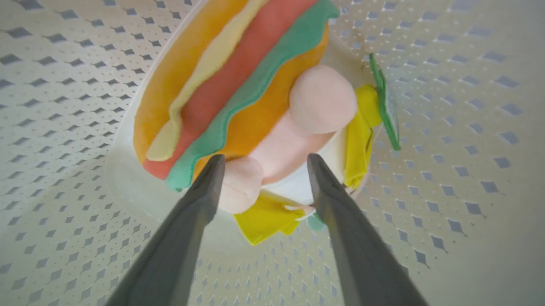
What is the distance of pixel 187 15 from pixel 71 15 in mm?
79

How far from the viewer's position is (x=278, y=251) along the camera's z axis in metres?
0.21

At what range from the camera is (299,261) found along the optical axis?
0.621 feet

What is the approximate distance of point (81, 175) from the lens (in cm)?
18.4

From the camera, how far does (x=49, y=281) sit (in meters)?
0.14

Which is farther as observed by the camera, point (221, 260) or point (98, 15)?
point (221, 260)

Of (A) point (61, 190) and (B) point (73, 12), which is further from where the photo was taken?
(A) point (61, 190)

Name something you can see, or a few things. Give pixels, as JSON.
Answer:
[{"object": "orange bun", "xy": [251, 123]}]

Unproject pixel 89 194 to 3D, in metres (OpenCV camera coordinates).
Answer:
(-0.167, 0.043, 0.190)

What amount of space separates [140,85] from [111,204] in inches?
4.82

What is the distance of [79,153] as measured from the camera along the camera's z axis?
173 mm

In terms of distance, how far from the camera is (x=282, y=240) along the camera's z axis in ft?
0.72

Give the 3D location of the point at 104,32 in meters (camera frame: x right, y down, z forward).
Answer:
(-0.095, -0.067, 0.116)

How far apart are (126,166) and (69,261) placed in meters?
0.09

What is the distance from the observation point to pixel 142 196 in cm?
22.5

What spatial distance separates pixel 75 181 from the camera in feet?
0.59

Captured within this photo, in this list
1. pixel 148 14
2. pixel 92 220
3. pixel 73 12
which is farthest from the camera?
pixel 92 220

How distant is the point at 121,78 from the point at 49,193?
108mm
